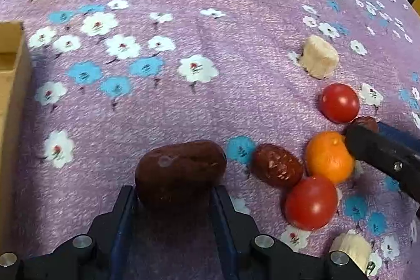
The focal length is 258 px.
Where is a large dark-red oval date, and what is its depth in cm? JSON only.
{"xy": [180, 173], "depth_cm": 11.0}
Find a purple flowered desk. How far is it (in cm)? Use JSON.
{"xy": [187, 20], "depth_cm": 19.5}
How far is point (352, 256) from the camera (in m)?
0.098
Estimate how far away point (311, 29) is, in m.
0.220
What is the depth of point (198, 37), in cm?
18.7
